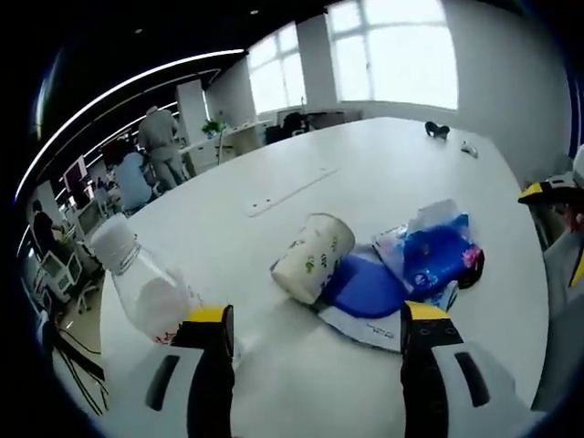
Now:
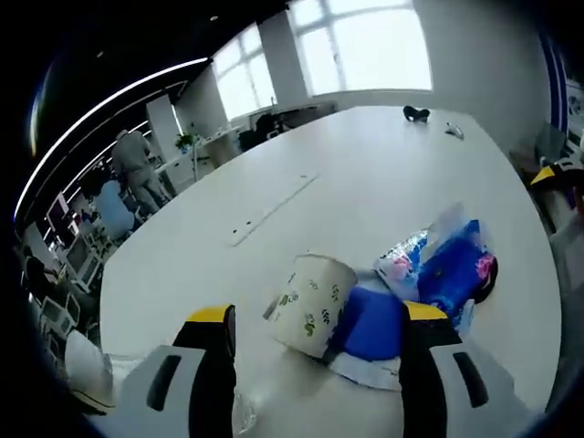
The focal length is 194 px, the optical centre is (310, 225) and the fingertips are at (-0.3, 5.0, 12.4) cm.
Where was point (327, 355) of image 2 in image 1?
[318, 303]
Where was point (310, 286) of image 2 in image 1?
[315, 234]
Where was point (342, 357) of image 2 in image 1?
[331, 309]
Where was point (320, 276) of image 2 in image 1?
[324, 227]
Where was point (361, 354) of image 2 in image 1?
[349, 309]
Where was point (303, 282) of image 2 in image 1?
[310, 232]
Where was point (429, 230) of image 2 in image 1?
[419, 211]
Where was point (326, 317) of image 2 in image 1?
[324, 260]
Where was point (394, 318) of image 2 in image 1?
[383, 284]
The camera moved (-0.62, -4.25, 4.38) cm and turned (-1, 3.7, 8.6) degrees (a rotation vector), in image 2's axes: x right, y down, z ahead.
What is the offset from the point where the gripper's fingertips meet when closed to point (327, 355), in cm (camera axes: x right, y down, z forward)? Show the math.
Same point in image 1: (318, 303)
Lens distortion: too large to triangulate
Estimated depth: about 15.6 cm
Right of the camera: about 1.6 cm
Down from the camera: about 12.6 cm
Offset = (right, down, depth) - fingertips = (1.6, 12.6, 15.6) - (-0.3, 5.0, 12.4) = (1.9, 7.6, 3.2) cm
Between the fingers? no
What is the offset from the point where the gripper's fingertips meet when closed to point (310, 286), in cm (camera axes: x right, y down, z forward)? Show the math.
Same point in image 1: (315, 234)
Lens distortion: small
Without the rotation = (315, 234) rotated by (1, -3.7, -8.6) degrees = (304, 231)
Disparity in y = 231 - 286 = -55 px
Pixels from centre = 231 - 225 = 6 px
Depth = (focal length * move down - pixels from centre * move ahead) / disparity = (194 * (-4.25) - 6 * 4.38) / (-55) = (-824.5 - 26.28) / (-55) = -850.78 / (-55) = 15.5 cm
Right of the camera = (x - centre x) * depth / focal length = (310 - 310) * 15.5 / 194 = 0.0 cm
Down from the camera = (y - centre y) * depth / focal length = (286 - 225) * 15.5 / 194 = 4.9 cm
Offset = (right, down, depth) - fingertips = (0.0, 4.9, 15.5) - (-0.3, 5.0, 12.4) = (0.3, -0.1, 3.1) cm
Between the fingers? no
